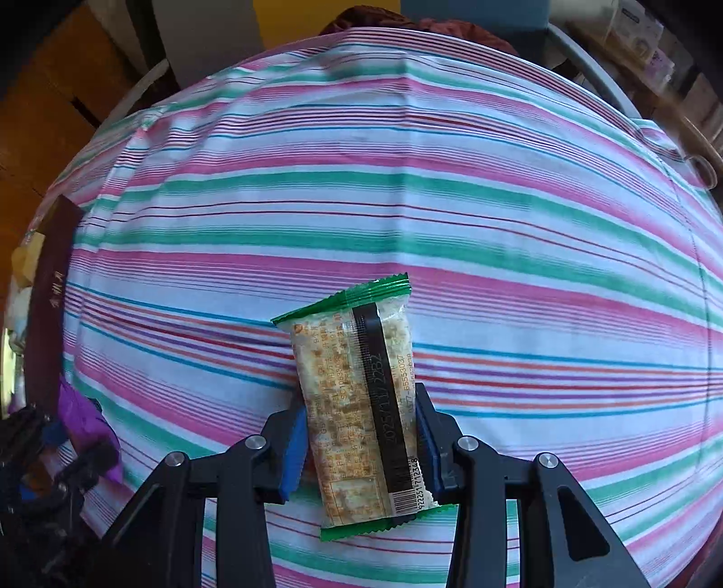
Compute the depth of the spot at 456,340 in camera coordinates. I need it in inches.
5.2 in.
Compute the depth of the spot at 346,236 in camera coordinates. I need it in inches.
6.0 in.
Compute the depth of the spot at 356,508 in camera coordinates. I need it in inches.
3.9 in.
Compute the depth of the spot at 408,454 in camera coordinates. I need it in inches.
3.9 in.
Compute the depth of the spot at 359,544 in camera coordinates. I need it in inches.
4.4 in.
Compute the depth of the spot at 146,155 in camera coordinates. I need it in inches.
7.9 in.
